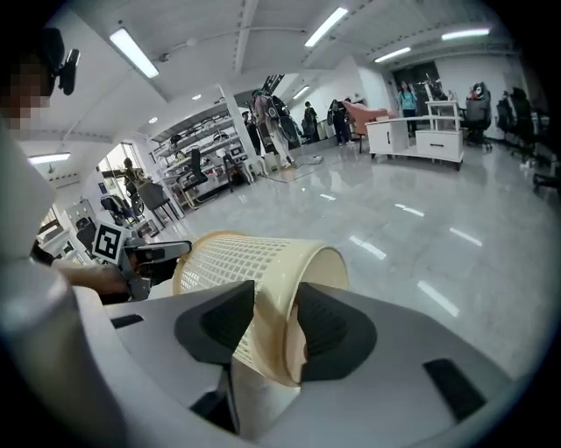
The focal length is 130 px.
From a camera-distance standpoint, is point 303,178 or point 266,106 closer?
point 303,178

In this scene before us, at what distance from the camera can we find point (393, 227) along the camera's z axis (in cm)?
42.9

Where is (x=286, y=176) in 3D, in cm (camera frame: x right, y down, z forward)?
(12.1, -63.0, 186.3)

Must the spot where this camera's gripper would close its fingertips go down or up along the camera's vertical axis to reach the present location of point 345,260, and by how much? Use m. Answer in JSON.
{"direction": "down", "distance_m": 0.082}

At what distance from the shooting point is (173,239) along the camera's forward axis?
4.058 ft

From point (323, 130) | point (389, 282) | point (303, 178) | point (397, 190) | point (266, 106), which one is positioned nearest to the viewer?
point (389, 282)

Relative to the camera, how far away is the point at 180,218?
2.110 meters

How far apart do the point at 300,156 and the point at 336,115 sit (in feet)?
5.359

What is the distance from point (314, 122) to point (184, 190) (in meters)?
4.721

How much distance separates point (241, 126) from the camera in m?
2.736

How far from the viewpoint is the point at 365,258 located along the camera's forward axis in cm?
37.6

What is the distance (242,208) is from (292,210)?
597 millimetres

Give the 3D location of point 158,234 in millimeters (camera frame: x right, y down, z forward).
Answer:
(-1989, 254, 1758)

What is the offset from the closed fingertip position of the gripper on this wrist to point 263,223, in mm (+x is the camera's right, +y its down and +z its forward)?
(-85, -29, 726)

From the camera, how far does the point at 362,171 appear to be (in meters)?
1.061

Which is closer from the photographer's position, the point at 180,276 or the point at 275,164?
the point at 180,276

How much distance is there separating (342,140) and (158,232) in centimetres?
521.3

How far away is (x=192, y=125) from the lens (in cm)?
250.9

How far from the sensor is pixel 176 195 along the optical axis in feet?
8.362

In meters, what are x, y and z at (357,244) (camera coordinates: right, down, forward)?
(0.290, 0.091, 0.439)

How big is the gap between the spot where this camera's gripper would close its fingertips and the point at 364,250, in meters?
0.428

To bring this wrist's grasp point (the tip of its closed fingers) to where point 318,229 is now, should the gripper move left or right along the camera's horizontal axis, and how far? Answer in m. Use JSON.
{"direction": "right", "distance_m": 0.194}

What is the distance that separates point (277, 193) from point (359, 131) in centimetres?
169.5

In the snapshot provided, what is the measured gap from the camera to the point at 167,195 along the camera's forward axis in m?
1.809

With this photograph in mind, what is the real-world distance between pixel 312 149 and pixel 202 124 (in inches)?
122.91

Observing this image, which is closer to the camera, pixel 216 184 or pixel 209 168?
pixel 209 168

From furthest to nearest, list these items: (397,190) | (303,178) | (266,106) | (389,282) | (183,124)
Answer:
(183,124) → (266,106) → (303,178) → (397,190) → (389,282)
